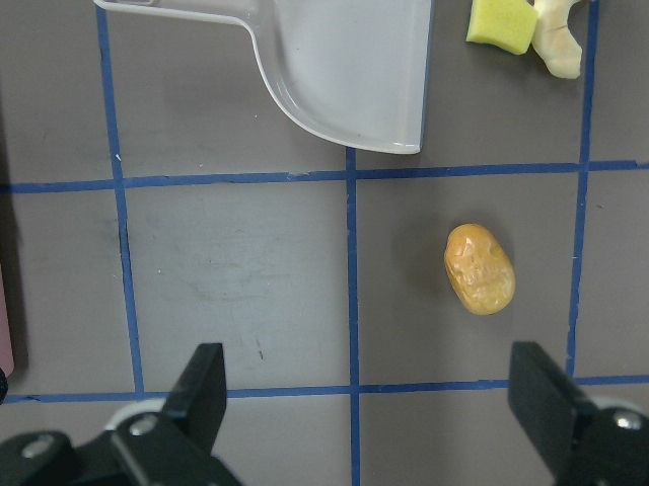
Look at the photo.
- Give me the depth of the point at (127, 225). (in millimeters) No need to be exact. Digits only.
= 490
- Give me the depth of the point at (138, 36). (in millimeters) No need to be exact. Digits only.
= 459
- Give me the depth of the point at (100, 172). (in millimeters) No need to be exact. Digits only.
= 480
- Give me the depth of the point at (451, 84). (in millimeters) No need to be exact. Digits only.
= 469
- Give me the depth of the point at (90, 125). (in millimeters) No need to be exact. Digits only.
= 472
